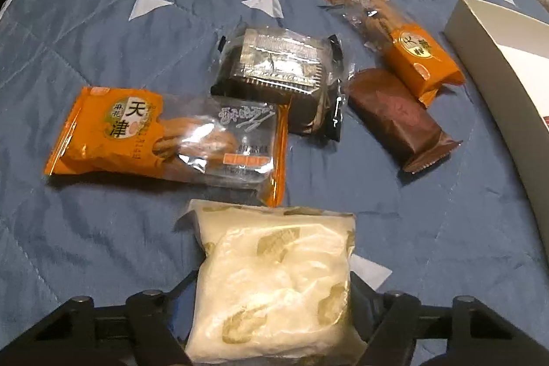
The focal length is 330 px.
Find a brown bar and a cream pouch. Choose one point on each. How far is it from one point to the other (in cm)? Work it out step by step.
Brown bar: at (397, 115), depth ≈ 19.8 cm
Cream pouch: at (274, 277), depth ≈ 13.2 cm
Offset across the image ≈ 12.0 cm
Depth offset = 19.8 − 13.2 = 6.6 cm
Total distance = √(offset across the image² + depth offset²) = √(12.0² + 6.6²) = 13.7 cm
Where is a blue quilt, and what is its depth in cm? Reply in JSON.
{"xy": [99, 36], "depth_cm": 20.5}
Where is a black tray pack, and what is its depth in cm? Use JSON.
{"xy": [279, 71], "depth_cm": 17.6}
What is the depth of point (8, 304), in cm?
12.2
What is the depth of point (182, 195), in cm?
16.5
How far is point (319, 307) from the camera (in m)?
0.128
